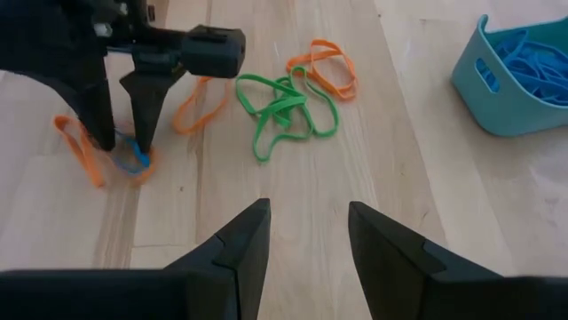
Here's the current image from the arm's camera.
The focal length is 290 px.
Input: Looking at the gripper, is the teal basket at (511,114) off to its left or its right? Answer in JSON.
Output: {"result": "right"}
Input: How far is it, along the gripper's heading, from the fingertips to the teal basket? Report lengths in cm. Answer in JSON.
Output: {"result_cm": 13}
